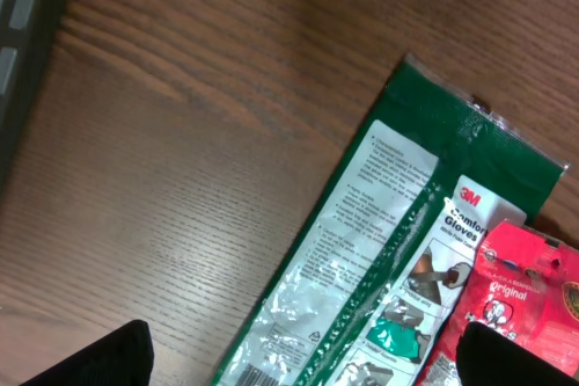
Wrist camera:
Q1. In this wrist-cam shot, is the red snack bag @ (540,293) on the left or the right side of the fingers?
A1. right

Q2. In this wrist-cam shot, is the packet @ (437,175) on the left or the right side of the fingers?
A2. right

Q3. How far should I advance the hand so its fingertips are level with the packet @ (437,175) (centimeters)? Number only.
A3. 16.4

Q4. The red snack bag — how far ahead of the fingertips along the approach axis (centimeters)? Number only.
A4. 12.9

